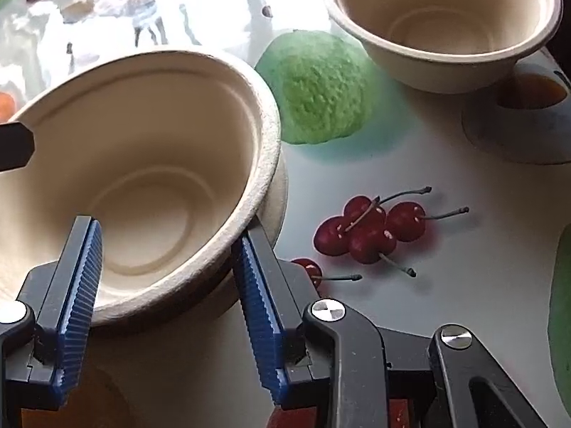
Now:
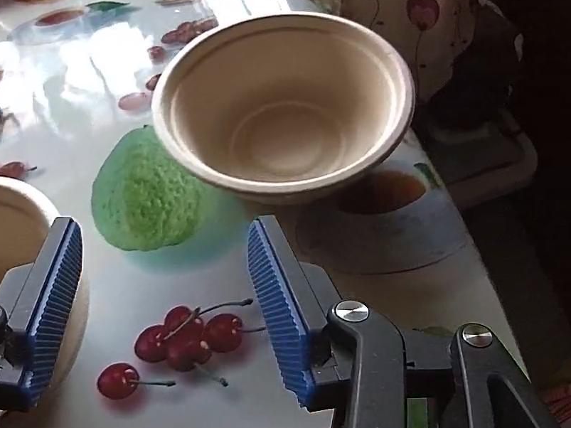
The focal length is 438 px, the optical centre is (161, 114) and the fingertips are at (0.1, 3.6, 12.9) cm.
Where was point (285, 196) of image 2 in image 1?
[464, 71]
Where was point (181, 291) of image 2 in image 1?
[358, 181]
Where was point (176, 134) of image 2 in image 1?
[346, 15]
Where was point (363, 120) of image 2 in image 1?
[510, 20]
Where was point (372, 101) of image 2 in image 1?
[519, 3]
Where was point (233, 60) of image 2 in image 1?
out of view
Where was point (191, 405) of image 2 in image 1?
[380, 298]
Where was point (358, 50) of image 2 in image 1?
out of view
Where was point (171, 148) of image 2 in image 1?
[352, 24]
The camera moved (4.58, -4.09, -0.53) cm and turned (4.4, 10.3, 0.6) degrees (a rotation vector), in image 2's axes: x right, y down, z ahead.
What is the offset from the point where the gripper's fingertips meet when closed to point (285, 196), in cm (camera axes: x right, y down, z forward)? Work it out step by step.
Same point in image 1: (464, 71)
Lens distortion: too large to triangulate
Estimated depth ≈ 17.1 cm
Right of the camera ≈ 5.1 cm
Down from the camera ≈ 3.4 cm
From the fingertips = (right, down, depth) - fingertips = (5.1, 3.4, 17.1) - (0.1, 3.6, 12.9) = (5.0, -0.2, 4.2) cm
Is that point where the fingertips would close? no
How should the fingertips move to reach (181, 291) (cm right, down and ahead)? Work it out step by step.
Same point in image 1: (358, 181)
Lens distortion: too large to triangulate
Estimated depth ≈ 19.6 cm
Right of the camera ≈ 1.0 cm
Down from the camera ≈ 8.4 cm
From the fingertips = (right, down, depth) - fingertips = (1.0, 8.4, 19.6) - (0.1, 3.6, 12.9) = (0.9, 4.8, 6.7) cm
Is that point where the fingertips would close? no
